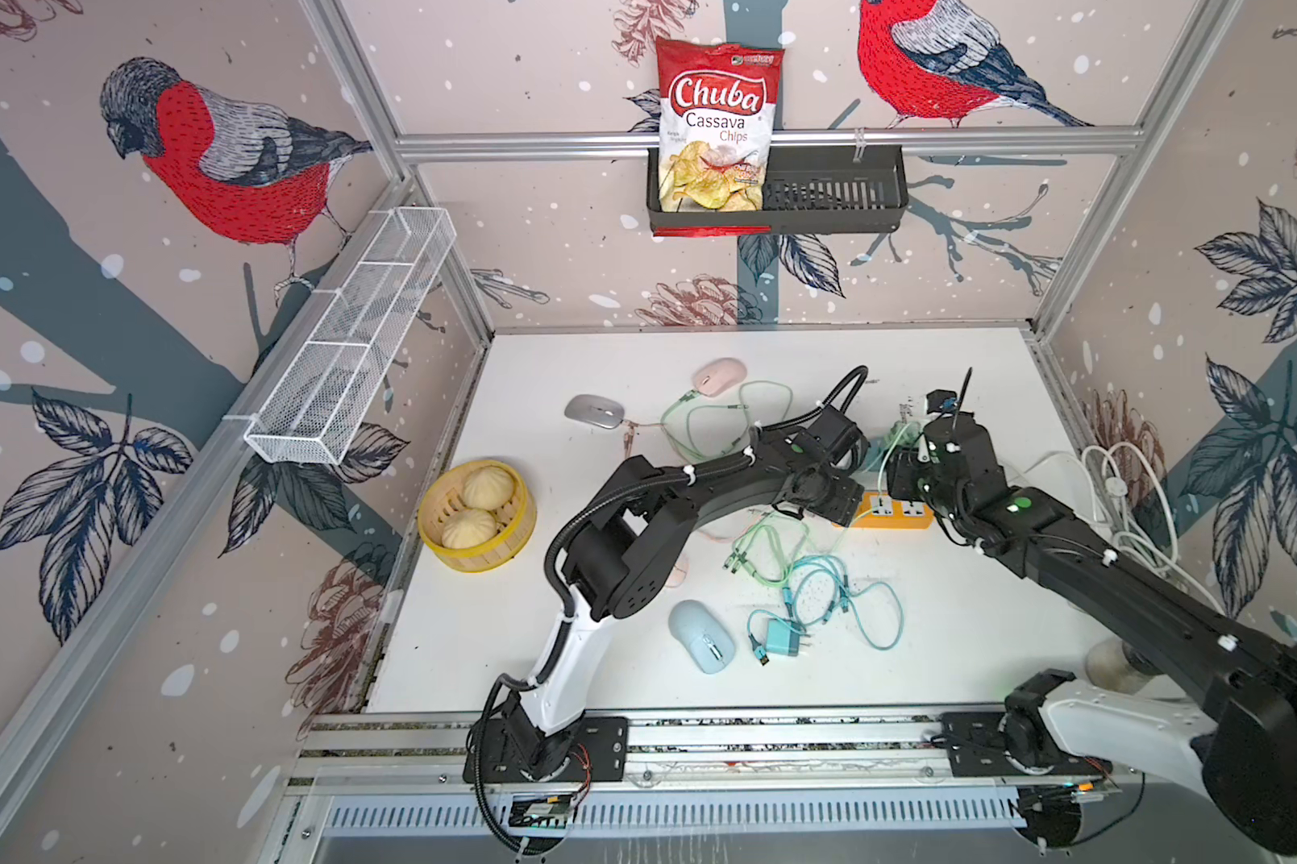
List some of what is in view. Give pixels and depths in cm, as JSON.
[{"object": "teal multi-head charging cable", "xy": [817, 591], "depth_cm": 88.0}, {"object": "teal USB charger", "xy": [787, 637], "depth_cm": 81.2}, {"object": "yellow bamboo steamer basket", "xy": [477, 515], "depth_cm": 90.6}, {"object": "silver wireless mouse", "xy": [602, 412], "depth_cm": 108.0}, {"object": "pink wireless mouse", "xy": [714, 376], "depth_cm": 111.5}, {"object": "Chuba cassava chips bag", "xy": [719, 100], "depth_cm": 84.4}]
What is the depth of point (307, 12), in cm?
78.2
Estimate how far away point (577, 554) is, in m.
0.552
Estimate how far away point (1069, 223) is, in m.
1.083
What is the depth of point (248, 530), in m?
0.686
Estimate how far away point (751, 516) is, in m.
0.955
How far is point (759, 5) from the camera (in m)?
0.838
